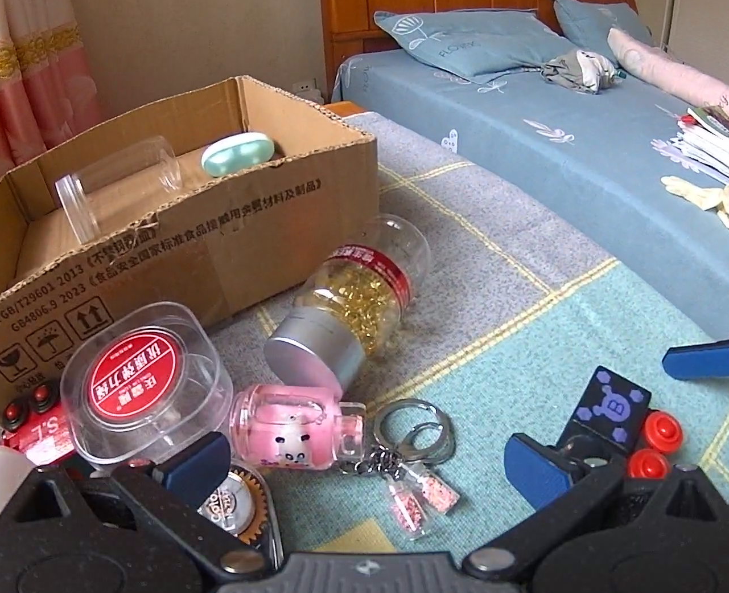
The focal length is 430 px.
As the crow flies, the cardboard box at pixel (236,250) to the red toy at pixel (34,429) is 13.2 cm.
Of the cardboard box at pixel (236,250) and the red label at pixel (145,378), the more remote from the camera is the cardboard box.
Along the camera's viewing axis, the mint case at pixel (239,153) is 30.8 cm out.
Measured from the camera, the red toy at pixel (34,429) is 14.4 cm away.
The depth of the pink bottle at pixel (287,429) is 14.9 cm.
